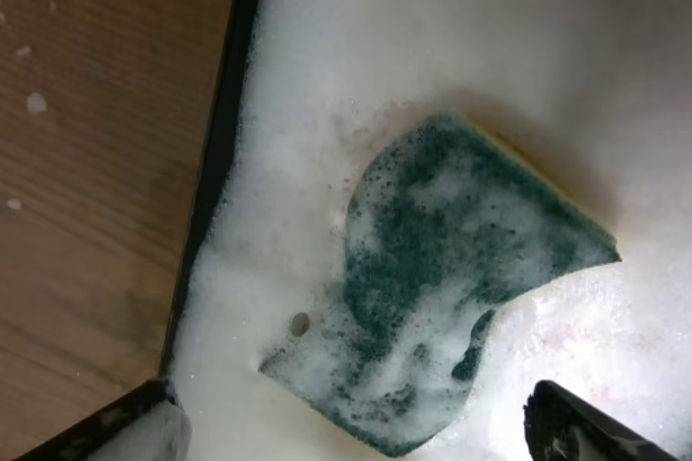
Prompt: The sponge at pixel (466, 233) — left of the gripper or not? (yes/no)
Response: no

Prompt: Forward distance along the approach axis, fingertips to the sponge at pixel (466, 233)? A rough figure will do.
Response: 0.07 m

